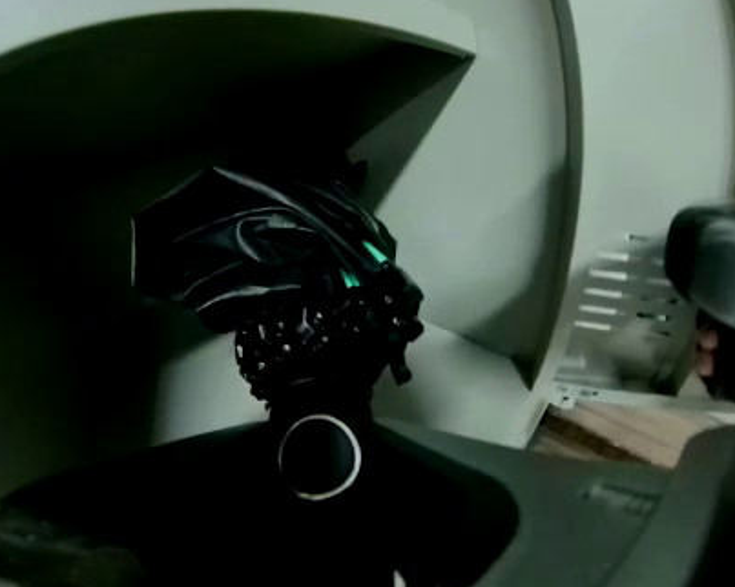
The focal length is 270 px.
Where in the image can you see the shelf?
(139, 33)

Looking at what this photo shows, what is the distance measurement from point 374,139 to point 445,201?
7.1 centimetres

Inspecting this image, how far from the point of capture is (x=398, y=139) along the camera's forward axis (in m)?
0.176

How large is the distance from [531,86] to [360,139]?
12.6cm

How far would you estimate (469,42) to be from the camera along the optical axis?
0.324ft

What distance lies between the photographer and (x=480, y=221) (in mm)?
168

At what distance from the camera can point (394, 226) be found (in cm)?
21.9

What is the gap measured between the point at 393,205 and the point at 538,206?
10.4 cm

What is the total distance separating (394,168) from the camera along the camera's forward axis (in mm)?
191

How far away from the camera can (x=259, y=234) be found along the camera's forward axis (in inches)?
3.50

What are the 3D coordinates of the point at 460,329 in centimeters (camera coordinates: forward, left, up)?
(21.9, -7.3, -2.8)

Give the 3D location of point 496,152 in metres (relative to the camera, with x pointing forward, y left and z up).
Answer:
(0.139, -0.074, 0.075)

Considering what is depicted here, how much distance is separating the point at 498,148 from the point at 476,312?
0.367 feet

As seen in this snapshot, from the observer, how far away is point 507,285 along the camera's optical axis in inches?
6.87

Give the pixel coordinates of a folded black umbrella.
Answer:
[278, 270]

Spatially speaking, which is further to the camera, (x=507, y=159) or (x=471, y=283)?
(x=471, y=283)

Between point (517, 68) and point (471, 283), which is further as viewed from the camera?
point (471, 283)

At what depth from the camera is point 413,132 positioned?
167mm
